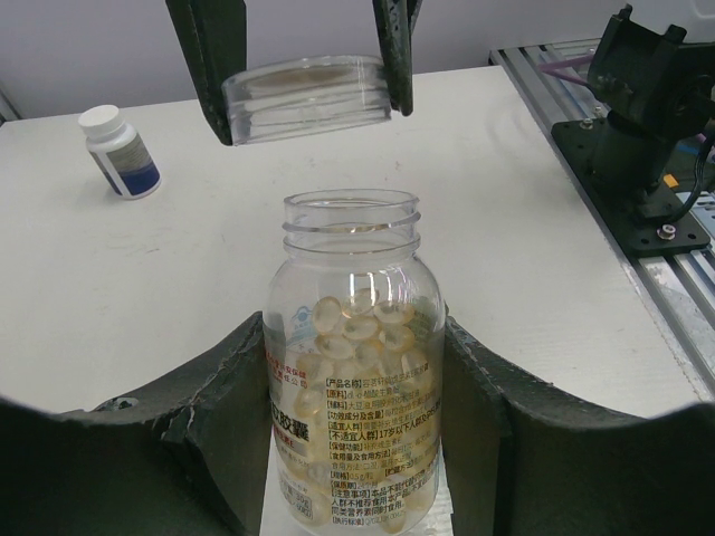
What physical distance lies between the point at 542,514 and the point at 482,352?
0.157 feet

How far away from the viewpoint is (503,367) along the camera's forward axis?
0.10 m

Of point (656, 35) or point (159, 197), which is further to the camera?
point (159, 197)

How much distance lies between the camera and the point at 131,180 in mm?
454

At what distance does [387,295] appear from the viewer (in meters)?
0.10

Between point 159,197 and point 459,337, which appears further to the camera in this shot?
point 159,197

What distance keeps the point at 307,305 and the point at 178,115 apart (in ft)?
1.87

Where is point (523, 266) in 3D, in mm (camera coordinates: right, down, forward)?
(139, -5, 368)

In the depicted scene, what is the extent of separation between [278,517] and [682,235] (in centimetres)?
38.4

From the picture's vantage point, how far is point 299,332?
10.5cm

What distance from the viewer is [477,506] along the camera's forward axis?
88mm

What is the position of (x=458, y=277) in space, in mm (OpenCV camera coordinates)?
(84, 4, 367)

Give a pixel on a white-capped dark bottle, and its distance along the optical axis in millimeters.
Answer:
[115, 149], 425 millimeters

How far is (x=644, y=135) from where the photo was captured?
360 millimetres

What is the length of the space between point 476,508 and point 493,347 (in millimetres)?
245

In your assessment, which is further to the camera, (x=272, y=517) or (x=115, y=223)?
(x=115, y=223)

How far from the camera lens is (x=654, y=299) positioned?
339 mm

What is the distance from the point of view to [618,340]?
31.7 cm
